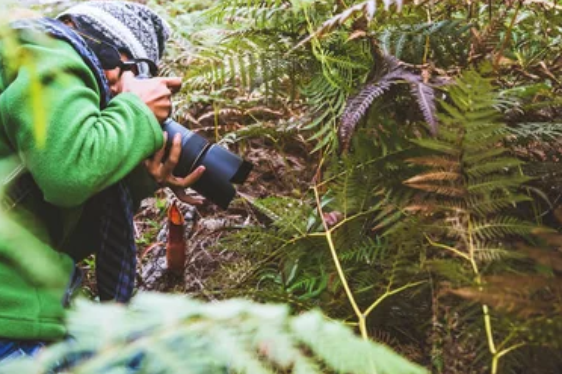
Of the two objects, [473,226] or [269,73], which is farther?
[269,73]

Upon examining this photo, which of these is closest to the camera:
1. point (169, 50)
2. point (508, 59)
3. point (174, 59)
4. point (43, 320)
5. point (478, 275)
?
point (478, 275)

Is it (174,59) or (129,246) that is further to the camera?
(174,59)

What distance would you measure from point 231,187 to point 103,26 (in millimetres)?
588

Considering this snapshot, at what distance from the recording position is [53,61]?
106 centimetres

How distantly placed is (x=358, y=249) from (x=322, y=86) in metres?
0.43

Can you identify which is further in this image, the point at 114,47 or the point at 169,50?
the point at 169,50

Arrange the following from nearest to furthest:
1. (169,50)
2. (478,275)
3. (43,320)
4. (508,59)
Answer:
1. (478,275)
2. (43,320)
3. (508,59)
4. (169,50)

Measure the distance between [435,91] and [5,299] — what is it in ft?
3.39

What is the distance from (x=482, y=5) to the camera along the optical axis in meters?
1.72

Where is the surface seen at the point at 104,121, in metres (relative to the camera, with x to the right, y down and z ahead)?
(-0.41, -0.15, 1.16)

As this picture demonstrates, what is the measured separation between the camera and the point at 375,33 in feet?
4.30

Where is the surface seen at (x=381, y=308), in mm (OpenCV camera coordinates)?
(225, 273, 1188)

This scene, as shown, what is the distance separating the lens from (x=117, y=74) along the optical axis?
143cm

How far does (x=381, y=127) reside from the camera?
4.30ft

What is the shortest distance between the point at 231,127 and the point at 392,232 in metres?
1.26

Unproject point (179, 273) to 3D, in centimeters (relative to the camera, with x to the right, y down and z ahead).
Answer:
(-36, 31, 183)

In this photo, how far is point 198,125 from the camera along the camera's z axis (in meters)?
2.43

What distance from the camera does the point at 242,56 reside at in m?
1.49

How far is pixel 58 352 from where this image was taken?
456mm

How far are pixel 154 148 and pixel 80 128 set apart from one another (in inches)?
8.0

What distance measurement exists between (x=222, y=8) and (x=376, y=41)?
58 centimetres

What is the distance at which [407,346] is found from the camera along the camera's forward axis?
1.17m
